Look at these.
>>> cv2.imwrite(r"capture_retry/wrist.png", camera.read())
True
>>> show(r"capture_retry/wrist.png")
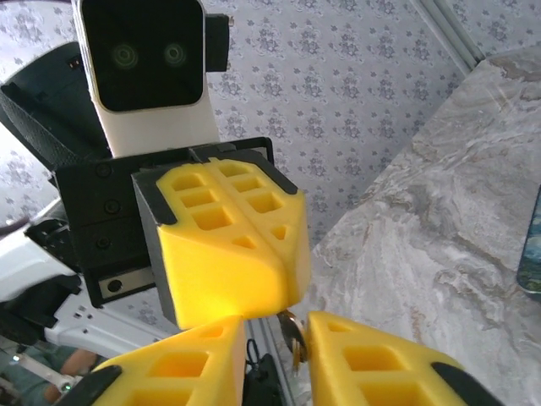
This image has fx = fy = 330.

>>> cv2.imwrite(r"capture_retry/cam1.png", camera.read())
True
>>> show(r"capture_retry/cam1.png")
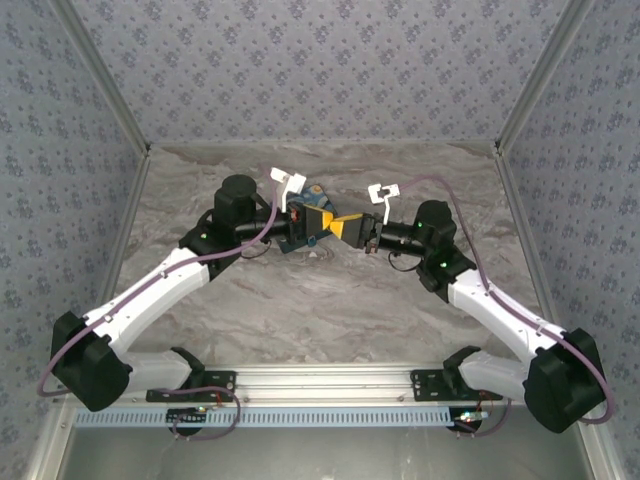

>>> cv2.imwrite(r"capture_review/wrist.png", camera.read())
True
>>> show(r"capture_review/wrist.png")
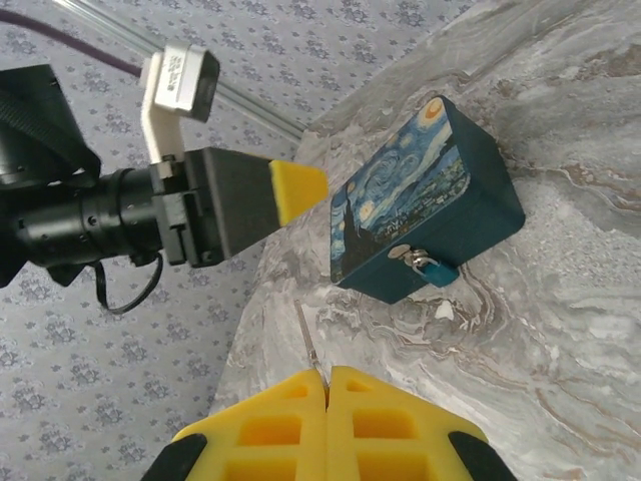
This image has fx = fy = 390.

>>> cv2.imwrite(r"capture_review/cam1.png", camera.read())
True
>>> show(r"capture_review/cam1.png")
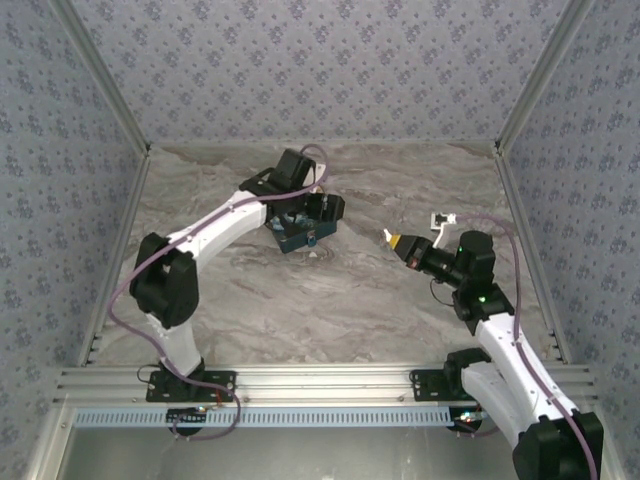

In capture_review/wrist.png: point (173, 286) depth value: 0.796 metres
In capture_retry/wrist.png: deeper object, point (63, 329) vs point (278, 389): point (278, 389)
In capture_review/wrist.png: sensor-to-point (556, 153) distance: 0.319 metres
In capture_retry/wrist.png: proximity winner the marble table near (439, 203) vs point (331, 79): the marble table near (439, 203)
